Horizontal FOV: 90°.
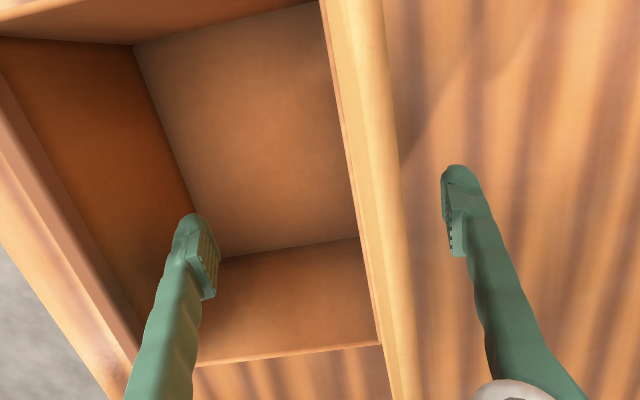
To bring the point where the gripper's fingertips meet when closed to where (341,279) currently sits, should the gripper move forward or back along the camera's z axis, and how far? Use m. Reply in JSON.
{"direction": "forward", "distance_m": 0.019}

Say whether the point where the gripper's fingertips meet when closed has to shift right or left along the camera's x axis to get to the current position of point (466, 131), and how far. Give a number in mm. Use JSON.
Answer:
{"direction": "right", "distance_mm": 93}

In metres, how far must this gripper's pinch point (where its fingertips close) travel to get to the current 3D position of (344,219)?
0.058

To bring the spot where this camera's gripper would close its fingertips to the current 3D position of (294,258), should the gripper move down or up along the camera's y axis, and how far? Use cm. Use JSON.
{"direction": "down", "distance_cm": 3.4}

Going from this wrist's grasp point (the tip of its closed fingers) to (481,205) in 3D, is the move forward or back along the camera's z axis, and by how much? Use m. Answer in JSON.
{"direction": "back", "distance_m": 0.045}

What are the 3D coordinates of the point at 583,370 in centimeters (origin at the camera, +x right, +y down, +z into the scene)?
(24.3, 15.7, 29.3)

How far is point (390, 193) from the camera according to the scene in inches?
1.28

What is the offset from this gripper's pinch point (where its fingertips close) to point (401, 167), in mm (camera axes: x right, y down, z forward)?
(54, -31, 42)

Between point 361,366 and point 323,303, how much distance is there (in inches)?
6.19

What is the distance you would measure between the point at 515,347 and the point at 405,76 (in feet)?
0.537

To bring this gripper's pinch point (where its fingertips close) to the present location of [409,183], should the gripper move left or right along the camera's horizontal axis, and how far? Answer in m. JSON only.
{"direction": "right", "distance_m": 0.060}

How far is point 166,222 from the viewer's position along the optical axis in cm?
19.4

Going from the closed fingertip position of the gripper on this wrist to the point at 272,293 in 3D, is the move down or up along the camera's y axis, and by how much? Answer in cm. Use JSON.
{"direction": "down", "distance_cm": 5.0}

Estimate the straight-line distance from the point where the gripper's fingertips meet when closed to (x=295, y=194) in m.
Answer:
0.054

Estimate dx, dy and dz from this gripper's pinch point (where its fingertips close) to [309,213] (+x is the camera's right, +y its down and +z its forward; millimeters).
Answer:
(-10, 2, 55)

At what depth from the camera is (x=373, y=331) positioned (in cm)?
15.5

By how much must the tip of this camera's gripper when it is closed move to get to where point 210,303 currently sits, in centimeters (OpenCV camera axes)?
(-7.1, 5.7, 2.3)

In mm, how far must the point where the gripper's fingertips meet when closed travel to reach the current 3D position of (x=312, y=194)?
51

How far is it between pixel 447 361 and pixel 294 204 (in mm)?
209

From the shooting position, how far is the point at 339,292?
18.5 centimetres
